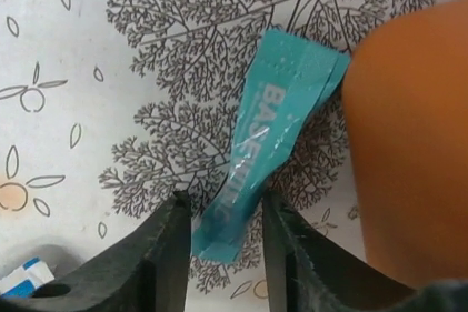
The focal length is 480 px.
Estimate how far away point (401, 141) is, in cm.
10.1
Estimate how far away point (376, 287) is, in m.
0.075
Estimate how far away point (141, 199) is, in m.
0.148
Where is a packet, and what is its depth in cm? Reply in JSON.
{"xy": [297, 68], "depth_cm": 13.0}
